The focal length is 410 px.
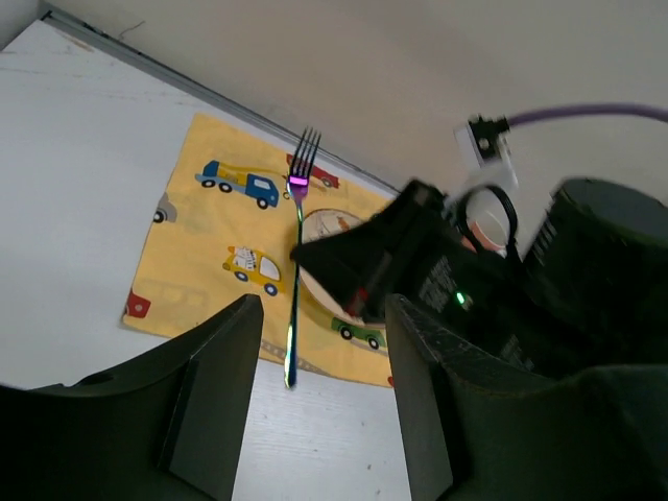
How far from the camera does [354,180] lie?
758 millimetres

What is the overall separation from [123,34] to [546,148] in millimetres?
746

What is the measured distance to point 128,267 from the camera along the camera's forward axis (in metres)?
0.433

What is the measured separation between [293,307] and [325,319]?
0.155 feet

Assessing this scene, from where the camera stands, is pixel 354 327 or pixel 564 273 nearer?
pixel 564 273

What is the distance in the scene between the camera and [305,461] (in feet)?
1.393

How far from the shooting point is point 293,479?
1.342 ft

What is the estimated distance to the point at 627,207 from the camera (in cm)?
17.9

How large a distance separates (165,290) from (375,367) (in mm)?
279

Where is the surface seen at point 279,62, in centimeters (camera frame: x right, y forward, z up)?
(-9.1, 64.1, 30.6)

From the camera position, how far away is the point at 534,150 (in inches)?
30.29

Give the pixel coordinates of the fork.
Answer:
(299, 188)

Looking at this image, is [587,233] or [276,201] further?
[276,201]

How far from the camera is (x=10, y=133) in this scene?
442 millimetres

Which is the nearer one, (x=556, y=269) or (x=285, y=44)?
(x=556, y=269)

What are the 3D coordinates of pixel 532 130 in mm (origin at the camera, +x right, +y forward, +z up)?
(357, 737, 228)

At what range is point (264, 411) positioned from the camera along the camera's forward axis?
1.411 ft

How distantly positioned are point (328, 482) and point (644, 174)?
33.06 inches
